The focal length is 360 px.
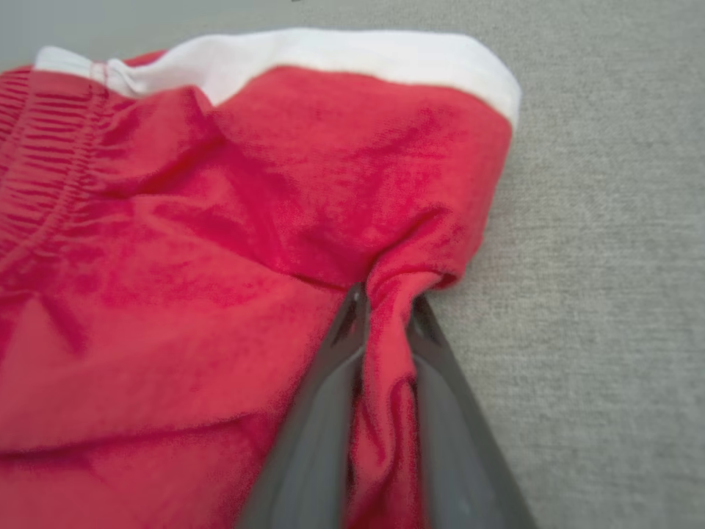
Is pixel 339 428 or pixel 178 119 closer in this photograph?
pixel 339 428

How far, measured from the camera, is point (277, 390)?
0.271 feet

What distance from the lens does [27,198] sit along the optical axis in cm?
10.6

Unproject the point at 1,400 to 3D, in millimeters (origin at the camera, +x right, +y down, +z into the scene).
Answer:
(-83, 32, 87)

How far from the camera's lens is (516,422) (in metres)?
0.076

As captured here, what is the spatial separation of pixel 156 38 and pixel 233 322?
0.233 metres

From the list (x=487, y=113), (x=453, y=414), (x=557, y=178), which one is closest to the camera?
(x=453, y=414)

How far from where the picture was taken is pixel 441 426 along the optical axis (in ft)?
0.199

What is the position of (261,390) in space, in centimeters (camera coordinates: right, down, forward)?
(-2.0, 2.8, 8.3)

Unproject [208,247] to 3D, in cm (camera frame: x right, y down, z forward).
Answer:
(-3.9, -0.5, 10.1)

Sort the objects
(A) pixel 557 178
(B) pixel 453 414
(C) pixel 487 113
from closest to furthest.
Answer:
1. (B) pixel 453 414
2. (C) pixel 487 113
3. (A) pixel 557 178

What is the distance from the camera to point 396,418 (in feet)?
0.225

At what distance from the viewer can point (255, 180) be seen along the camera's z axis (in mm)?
99

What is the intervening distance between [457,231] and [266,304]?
5.0 centimetres

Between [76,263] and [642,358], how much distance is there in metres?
0.147

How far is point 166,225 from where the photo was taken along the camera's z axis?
0.103 m

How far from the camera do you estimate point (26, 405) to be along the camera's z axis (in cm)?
8.5

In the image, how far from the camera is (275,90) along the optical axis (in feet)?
0.313

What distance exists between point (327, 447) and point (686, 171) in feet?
0.404

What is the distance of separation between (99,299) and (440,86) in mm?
104

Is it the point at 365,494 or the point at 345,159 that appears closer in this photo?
the point at 365,494

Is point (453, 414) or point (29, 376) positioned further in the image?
point (29, 376)

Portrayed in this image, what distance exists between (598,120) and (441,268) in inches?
3.36
